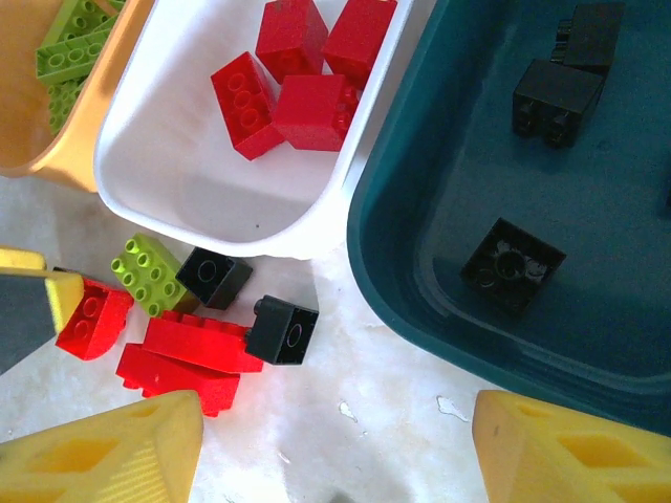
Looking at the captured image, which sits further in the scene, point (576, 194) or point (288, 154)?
point (288, 154)

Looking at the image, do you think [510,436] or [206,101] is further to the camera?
[206,101]

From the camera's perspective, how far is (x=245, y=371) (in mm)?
223

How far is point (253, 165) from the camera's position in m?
0.273

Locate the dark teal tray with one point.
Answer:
(419,271)

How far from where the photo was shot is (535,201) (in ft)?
0.663

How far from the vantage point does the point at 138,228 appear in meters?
0.302

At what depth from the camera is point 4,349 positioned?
21.9cm

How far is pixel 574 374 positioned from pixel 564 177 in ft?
0.305

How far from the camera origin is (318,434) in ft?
0.715

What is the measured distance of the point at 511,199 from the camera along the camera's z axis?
0.206 metres

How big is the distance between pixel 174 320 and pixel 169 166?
0.108m

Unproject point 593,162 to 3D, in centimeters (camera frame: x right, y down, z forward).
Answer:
(12.4, -4.5, 19.6)

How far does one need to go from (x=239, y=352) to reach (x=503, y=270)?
0.135m

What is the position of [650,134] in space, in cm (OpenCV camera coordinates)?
(14.7, -5.7, 19.0)

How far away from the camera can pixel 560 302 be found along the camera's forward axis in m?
0.188

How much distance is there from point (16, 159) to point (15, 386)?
0.182 meters

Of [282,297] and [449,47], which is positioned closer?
[449,47]
